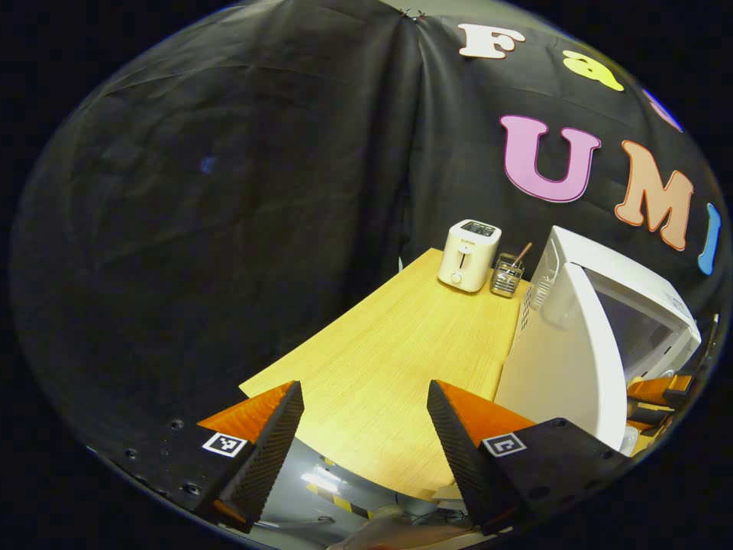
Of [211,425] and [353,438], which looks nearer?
[211,425]

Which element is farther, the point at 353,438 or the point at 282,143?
the point at 282,143

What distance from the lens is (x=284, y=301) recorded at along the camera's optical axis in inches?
21.43

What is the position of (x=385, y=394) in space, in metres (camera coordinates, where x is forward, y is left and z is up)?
(0.328, -0.028, -0.204)

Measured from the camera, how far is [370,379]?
35.4 centimetres

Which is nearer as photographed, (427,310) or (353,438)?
(353,438)

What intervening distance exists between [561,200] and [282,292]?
84.6 centimetres

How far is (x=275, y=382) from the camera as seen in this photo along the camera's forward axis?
12.62 inches

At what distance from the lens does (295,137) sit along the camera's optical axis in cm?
43.4

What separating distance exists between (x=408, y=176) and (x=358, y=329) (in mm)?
667

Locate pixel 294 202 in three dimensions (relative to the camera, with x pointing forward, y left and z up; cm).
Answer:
(49.4, 15.7, 17.9)

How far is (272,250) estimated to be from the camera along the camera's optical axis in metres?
0.487

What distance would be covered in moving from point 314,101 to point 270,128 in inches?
6.02

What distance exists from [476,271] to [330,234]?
0.383 m

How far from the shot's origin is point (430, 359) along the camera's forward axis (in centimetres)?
40.0

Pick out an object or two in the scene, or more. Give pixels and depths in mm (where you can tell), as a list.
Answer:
- wire holder [507,276]
- white toaster [468,255]: 568 mm
- microwave [566,359]

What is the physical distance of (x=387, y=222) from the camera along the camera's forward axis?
2.818ft

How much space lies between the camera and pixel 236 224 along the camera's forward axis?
0.404m
